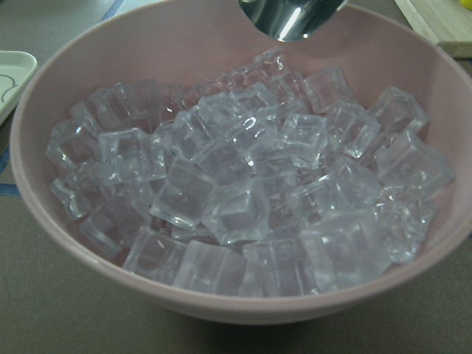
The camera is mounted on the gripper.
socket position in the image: not in frame
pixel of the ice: 251,192
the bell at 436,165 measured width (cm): no bell visible
